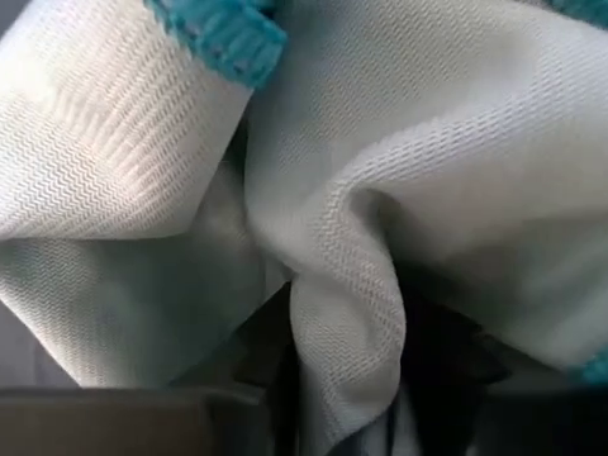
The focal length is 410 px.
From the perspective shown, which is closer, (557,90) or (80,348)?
(557,90)

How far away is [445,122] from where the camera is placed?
6.4 centimetres

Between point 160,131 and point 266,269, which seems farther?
point 266,269

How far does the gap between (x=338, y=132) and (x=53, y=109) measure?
45 millimetres

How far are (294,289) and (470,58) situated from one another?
0.048m

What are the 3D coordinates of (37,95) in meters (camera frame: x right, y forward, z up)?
(-0.041, 0.062, 0.020)

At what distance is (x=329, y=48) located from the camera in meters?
0.068

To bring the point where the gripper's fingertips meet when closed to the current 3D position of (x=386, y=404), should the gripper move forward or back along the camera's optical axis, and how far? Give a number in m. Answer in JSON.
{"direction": "back", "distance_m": 0.040}

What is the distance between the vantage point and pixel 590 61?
2.44 inches

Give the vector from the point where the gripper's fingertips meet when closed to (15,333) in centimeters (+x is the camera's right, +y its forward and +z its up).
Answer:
(-14.1, 7.4, -2.8)

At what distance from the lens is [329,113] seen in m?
0.070

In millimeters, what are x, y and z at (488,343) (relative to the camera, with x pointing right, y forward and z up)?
(31, 69, -20)

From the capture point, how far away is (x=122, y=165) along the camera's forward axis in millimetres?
64

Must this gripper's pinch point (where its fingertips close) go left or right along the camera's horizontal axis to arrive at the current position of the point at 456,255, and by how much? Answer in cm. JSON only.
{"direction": "right", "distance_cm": 2.0}

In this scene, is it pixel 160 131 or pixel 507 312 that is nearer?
pixel 160 131

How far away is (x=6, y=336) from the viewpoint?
0.184 m

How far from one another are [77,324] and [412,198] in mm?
70

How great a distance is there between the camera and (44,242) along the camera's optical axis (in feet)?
0.243

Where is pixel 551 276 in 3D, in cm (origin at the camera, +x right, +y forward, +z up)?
(4.7, 7.8, -0.9)

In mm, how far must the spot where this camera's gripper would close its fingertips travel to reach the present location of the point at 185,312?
40

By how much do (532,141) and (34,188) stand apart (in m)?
0.078

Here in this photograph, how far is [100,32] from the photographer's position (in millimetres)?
58

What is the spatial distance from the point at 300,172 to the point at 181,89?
0.079 feet

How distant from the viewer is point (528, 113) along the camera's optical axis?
6.1 cm
